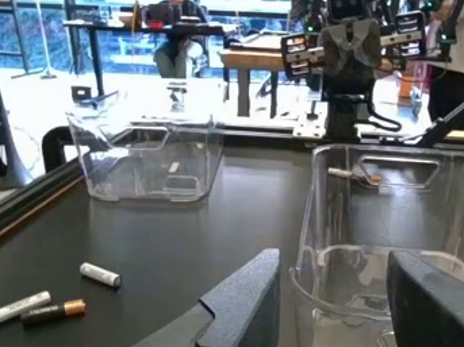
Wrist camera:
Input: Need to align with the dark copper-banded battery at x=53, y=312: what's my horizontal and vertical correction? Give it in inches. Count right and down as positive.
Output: (-7.7, 5.6)
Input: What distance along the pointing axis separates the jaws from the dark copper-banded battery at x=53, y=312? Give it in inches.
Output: 7.2
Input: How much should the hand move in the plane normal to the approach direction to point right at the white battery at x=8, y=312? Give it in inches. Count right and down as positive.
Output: (-9.0, 5.5)
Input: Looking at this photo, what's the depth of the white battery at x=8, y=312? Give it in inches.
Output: 12.9
